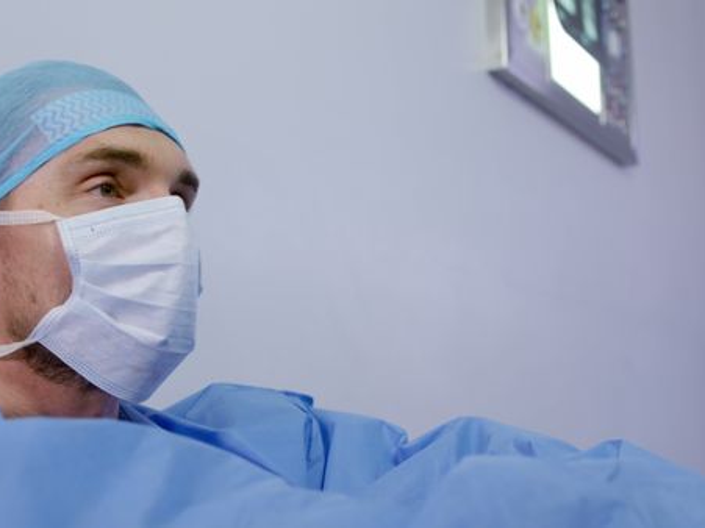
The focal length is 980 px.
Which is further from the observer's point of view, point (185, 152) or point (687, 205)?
point (687, 205)

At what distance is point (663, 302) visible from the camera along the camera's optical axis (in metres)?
2.28

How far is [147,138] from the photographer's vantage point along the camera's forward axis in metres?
0.86

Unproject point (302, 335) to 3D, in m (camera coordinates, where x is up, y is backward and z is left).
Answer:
(-0.09, -1.18, 0.06)

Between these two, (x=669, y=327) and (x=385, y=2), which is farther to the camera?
(x=669, y=327)

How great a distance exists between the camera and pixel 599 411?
6.12ft

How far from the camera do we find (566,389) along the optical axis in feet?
5.75

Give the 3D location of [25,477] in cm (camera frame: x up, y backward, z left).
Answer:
(-11, -51, 17)

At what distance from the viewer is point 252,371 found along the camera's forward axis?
1.12 meters

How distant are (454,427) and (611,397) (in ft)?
3.47

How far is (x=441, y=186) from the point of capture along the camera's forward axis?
1.45 m

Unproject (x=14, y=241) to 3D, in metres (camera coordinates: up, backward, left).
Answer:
(0.02, -0.80, 0.27)

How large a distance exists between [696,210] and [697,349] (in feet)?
1.36

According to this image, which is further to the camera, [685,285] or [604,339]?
[685,285]

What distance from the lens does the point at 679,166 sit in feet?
8.43

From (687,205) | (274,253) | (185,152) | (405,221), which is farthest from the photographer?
(687,205)

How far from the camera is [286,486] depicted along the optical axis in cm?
56

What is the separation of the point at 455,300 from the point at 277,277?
388 mm

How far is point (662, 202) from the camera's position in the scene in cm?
239

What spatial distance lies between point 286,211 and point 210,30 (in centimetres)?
23

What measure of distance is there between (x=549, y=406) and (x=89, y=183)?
3.54 feet

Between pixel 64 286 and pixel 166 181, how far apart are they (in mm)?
137

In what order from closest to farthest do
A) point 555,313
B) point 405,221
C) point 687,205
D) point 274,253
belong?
1. point 274,253
2. point 405,221
3. point 555,313
4. point 687,205
